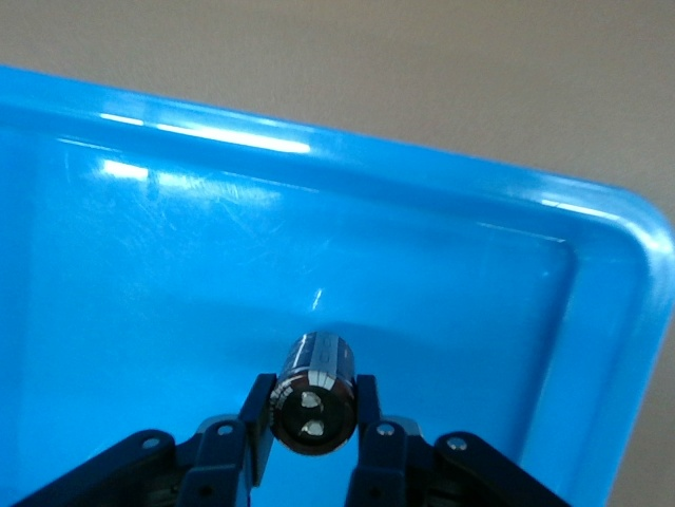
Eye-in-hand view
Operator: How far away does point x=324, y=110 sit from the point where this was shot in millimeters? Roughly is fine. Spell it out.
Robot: One hundred eighty millimetres
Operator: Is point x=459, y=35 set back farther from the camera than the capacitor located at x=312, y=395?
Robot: Yes
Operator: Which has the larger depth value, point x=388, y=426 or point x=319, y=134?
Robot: Point x=319, y=134
